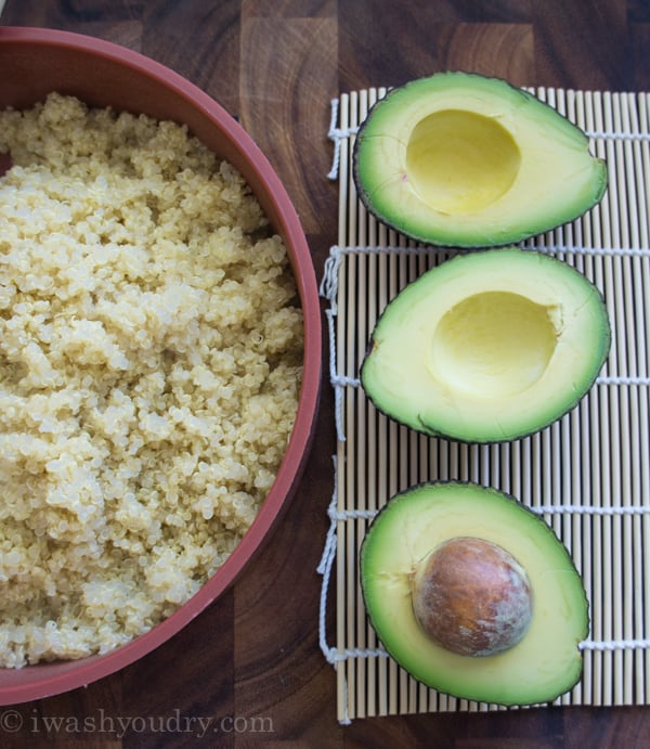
Give the true size of the avocado half near column 472, row 163 along its longest axis. Reply in plain English. close to 10.0 cm
Set the gripper width for the avocado half near column 472, row 163: how wide is it? Reply in plain English. The avocado half near column 472, row 163: about 6.7 cm.
need width of the brown avocado seed
Reply in plain English. The brown avocado seed: about 4.6 cm.
The avocado half near column 472, row 163 — depth? Reply in plain English. Its depth is about 51.4 cm.
